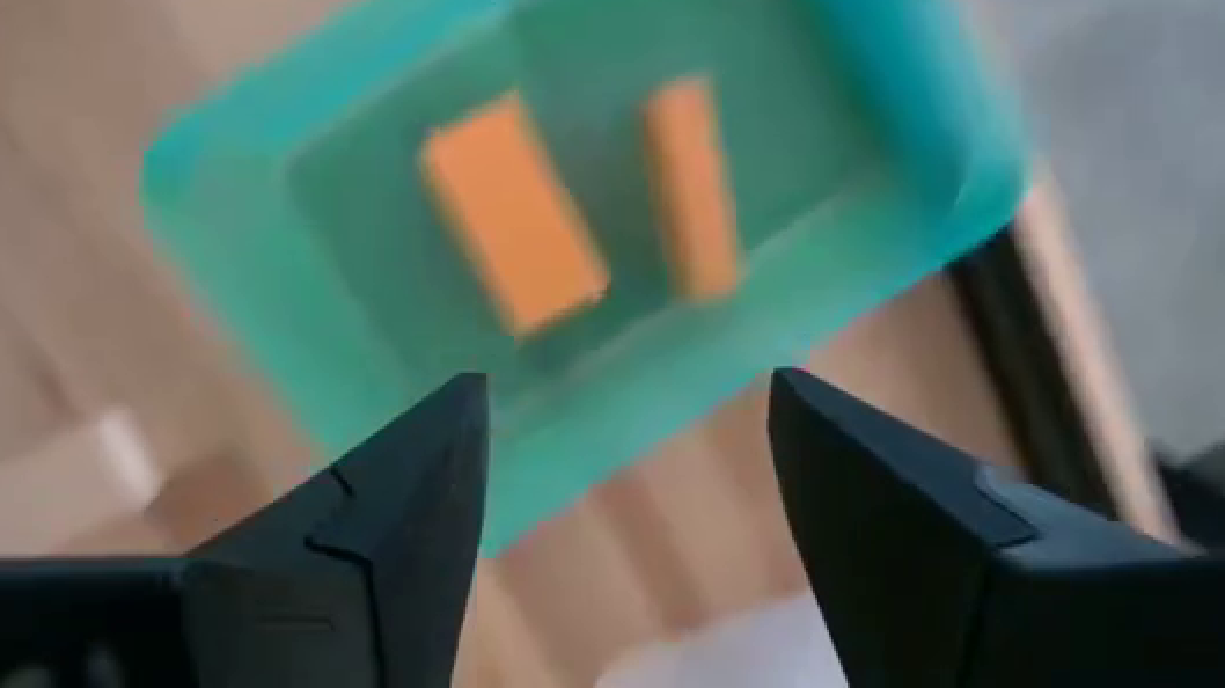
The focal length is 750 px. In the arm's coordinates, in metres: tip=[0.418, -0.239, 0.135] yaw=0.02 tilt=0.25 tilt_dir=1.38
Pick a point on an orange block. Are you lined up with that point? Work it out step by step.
Orange block: at (508, 205)
Where the gripper would land: (584, 296)
Error right in the picture ≈ -0.021 m
Error up in the picture ≈ 0.025 m
Picture right, in the arm's axes = (cos(yaw), sin(yaw)) = (cos(0.02), sin(0.02)) = (1.000, 0.020)
Picture up, in the arm's axes = (-sin(yaw), cos(yaw)) = (-0.020, 1.000)
Move = error right × picture right + error up × picture up = -0.021 × (1.000, 0.020) + 0.025 × (-0.020, 1.000) = (-0.022, 0.025) m
Goal = tip + move = (0.418, -0.239) + (-0.022, 0.025) = (0.396, -0.214) m
Distance to move = √((-0.022)² + 0.025²) = 0.033 m
Lined up (within 0.02 m)? 0.033 ≥ 0.02, so no
